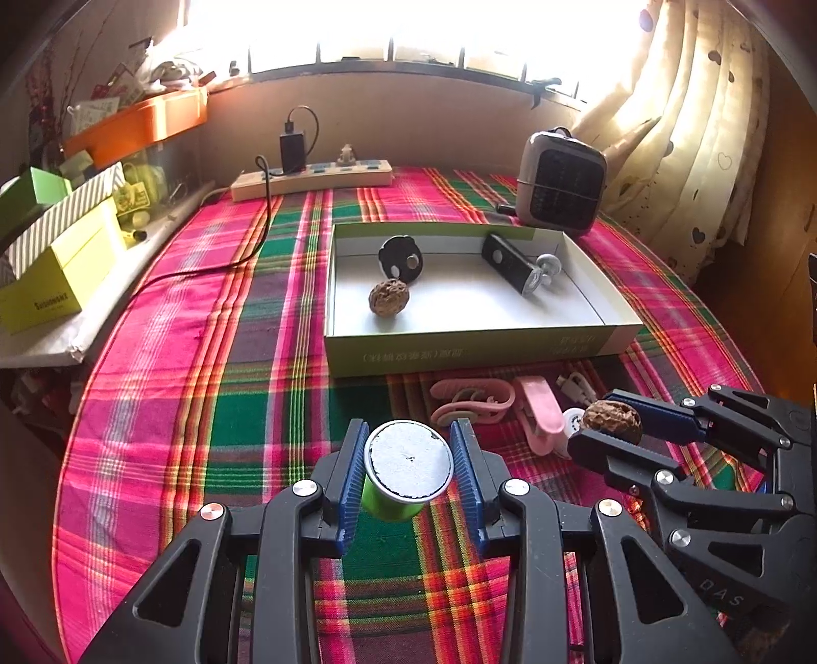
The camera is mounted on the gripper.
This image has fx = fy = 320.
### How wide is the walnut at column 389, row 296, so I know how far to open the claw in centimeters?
2.8 centimetres wide.

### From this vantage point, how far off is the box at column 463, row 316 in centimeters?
24.2 centimetres from the camera.

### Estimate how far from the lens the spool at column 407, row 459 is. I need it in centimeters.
The spool at column 407, row 459 sits about 10.3 centimetres away.

